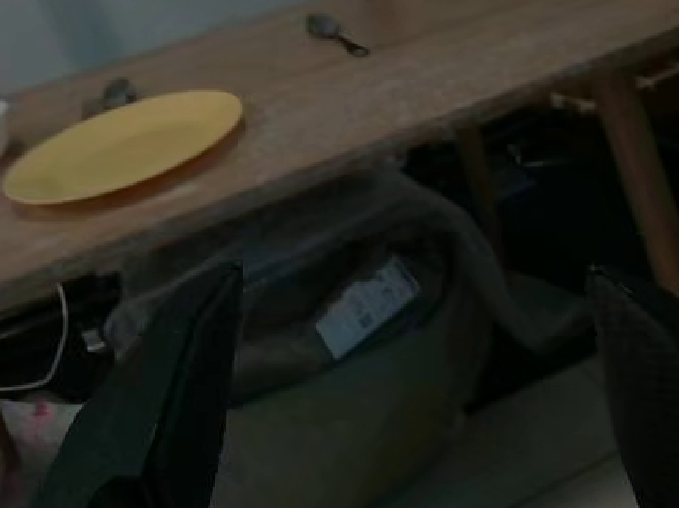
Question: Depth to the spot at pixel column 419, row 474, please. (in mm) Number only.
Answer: 1055

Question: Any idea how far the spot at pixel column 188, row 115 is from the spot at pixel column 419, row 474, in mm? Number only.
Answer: 715

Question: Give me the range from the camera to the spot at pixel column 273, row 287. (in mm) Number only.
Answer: 839

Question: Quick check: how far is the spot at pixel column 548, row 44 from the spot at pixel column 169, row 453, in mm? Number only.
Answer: 600

